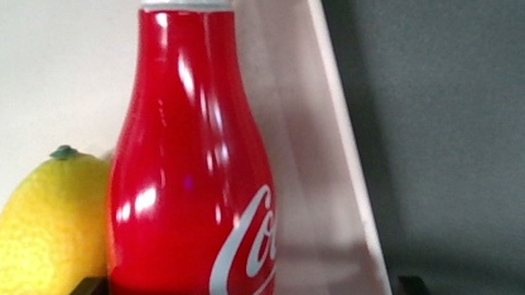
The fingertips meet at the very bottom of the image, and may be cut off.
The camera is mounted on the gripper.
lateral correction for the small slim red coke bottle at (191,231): left
